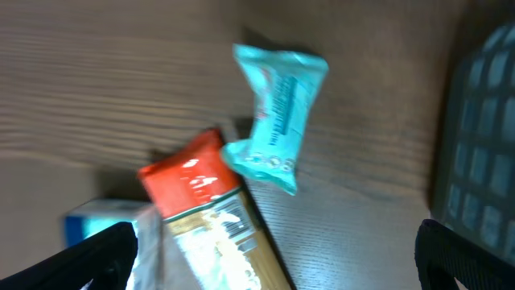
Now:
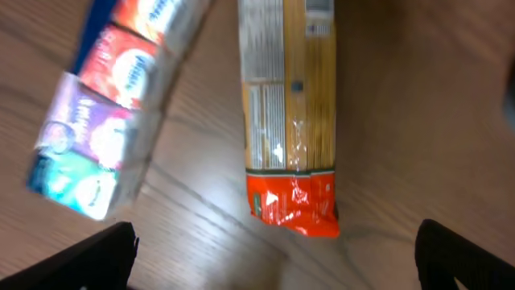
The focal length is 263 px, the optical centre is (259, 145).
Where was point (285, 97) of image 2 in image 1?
out of view
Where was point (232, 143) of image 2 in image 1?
out of view
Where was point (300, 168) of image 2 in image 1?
out of view
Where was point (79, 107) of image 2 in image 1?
out of view
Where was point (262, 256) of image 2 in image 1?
out of view
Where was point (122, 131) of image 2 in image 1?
out of view
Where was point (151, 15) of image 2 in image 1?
out of view
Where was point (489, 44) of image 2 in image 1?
[400, 184]
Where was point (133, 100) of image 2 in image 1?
out of view
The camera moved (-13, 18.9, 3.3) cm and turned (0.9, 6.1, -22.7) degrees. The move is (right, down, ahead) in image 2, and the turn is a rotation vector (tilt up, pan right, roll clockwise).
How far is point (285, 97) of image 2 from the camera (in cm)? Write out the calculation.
In image 1: out of view, so can't triangulate
Depth by eye: about 22.9 cm
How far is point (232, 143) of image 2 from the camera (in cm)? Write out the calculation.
In image 1: out of view, so can't triangulate
Depth by eye: about 26.7 cm
